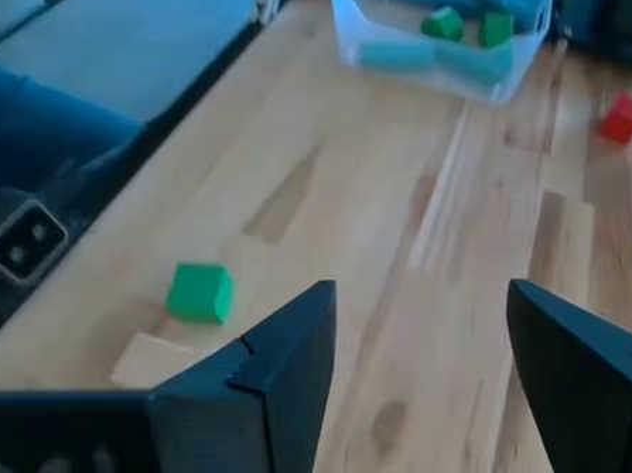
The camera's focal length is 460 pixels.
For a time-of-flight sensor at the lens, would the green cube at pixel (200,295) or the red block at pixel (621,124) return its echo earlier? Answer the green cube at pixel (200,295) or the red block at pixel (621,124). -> the green cube
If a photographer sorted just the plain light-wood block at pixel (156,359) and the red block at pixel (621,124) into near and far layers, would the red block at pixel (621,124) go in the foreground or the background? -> the background
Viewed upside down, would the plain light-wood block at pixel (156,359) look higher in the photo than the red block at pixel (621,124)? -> yes
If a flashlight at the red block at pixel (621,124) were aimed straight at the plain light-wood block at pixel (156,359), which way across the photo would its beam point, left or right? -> left
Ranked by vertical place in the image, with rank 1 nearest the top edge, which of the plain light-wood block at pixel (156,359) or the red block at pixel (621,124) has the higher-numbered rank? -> the plain light-wood block
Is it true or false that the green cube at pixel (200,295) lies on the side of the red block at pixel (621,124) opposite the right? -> true
